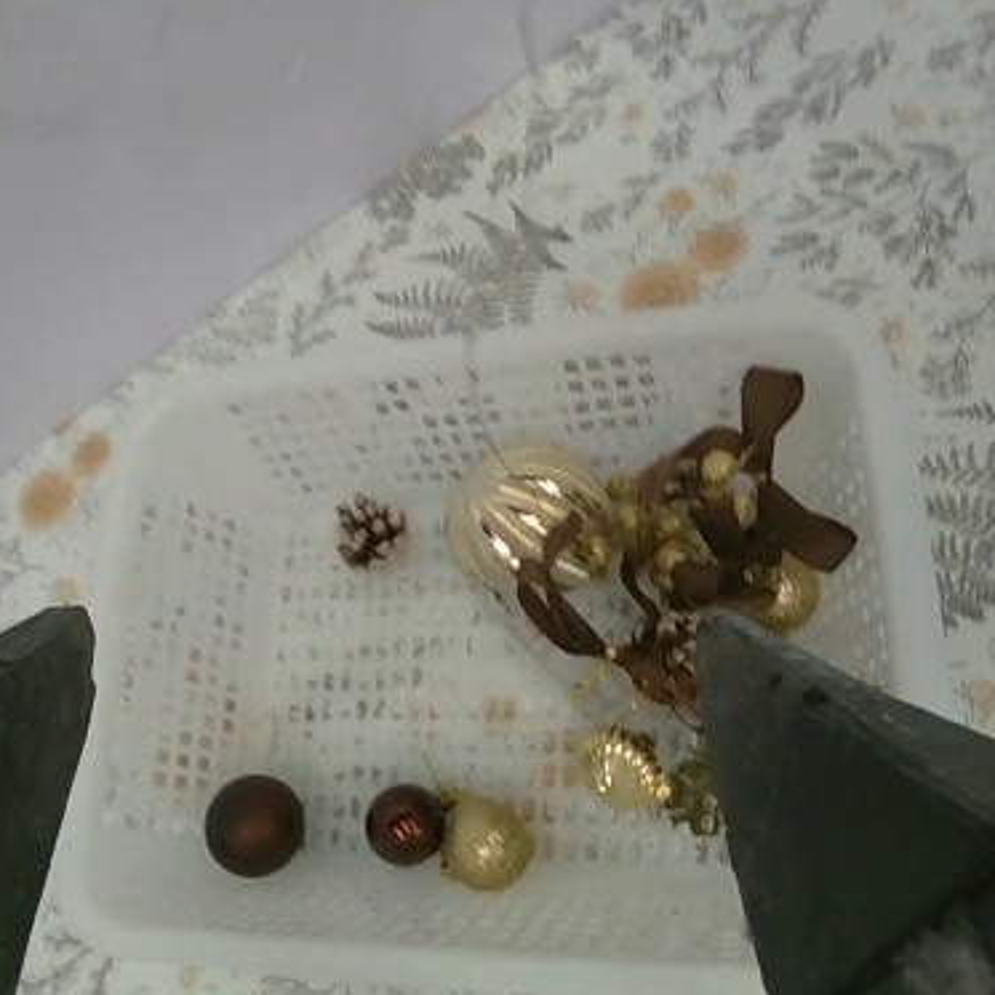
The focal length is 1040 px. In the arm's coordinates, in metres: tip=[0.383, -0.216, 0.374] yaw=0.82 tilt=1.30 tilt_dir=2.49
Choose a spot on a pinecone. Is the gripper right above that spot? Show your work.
Pinecone: pixel (372, 529)
Spot straight below the gripper: (656, 852)
Offset right in the image ≈ -0.122 m
Offset up in the image ≈ 0.153 m
Image right, in the arm's axes = (cos(yaw), sin(yaw)) = (cos(0.82), sin(0.82)) = (0.682, 0.731)
Image up, in the arm's axes = (-sin(yaw), cos(yaw)) = (-0.731, 0.682)
Move = offset right · image right + offset up · image up = -0.122 · (0.682, 0.731) + 0.153 · (-0.731, 0.682) = (-0.195, 0.015) m
New position = tip + move = (0.383, -0.216) + (-0.195, 0.015) = (0.188, -0.201) m
Length of the move = √((-0.195)² + 0.015²) = 0.196 m
Lined up (within 0.02 m)? 0.196 ≥ 0.02, so no
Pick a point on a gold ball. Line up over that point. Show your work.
Gold ball: pixel (489, 841)
Spot straight below the gripper: (656, 852)
Offset right in the image ≈ -0.066 m
Offset up in the image ≈ 0.002 m
Image right, in the arm's axes = (cos(yaw), sin(yaw)) = (cos(0.82), sin(0.82)) = (0.682, 0.731)
Image up, in the arm's axes = (-sin(yaw), cos(yaw)) = (-0.731, 0.682)
Move = offset right · image right + offset up · image up = -0.066 · (0.682, 0.731) + 0.002 · (-0.731, 0.682) = (-0.046, -0.047) m
New position = tip + move = (0.383, -0.216) + (-0.046, -0.047) = (0.337, -0.263) m
Length of the move = √((-0.046)² + (-0.047)²) = 0.066 m
Lined up already (within 0.02 m)? 0.066 ≥ 0.02, so no
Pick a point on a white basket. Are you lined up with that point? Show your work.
White basket: pixel (252, 654)
Spot straight below the gripper: (656, 852)
Offset right in the image ≈ -0.201 m
Offset up in the image ≈ 0.104 m
Image right, in the arm's axes = (cos(yaw), sin(yaw)) = (cos(0.82), sin(0.82)) = (0.682, 0.731)
Image up, in the arm's axes = (-sin(yaw), cos(yaw)) = (-0.731, 0.682)
Move = offset right · image right + offset up · image up = -0.201 · (0.682, 0.731) + 0.104 · (-0.731, 0.682) = (-0.213, -0.076) m
New position = tip + move = (0.383, -0.216) + (-0.213, -0.076) = (0.170, -0.292) m
Length of the move = √((-0.213)² + (-0.076)²) = 0.226 m
Lined up (within 0.02 m)? 0.226 ≥ 0.02, so no
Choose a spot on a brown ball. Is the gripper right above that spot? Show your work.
Brown ball: pixel (252, 828)
Spot straight below the gripper: (656, 852)
Offset right in the image ≈ -0.177 m
Offset up in the image ≈ 0.010 m
Image right, in the arm's axes = (cos(yaw), sin(yaw)) = (cos(0.82), sin(0.82)) = (0.682, 0.731)
Image up, in the arm's axes = (-sin(yaw), cos(yaw)) = (-0.731, 0.682)
Move = offset right · image right + offset up · image up = -0.177 · (0.682, 0.731) + 0.010 · (-0.731, 0.682) = (-0.128, -0.123) m
New position = tip + move = (0.383, -0.216) + (-0.128, -0.123) = (0.255, -0.339) m
Length of the move = √((-0.128)² + (-0.123)²) = 0.178 m
Lined up (within 0.02 m)? 0.178 ≥ 0.02, so no
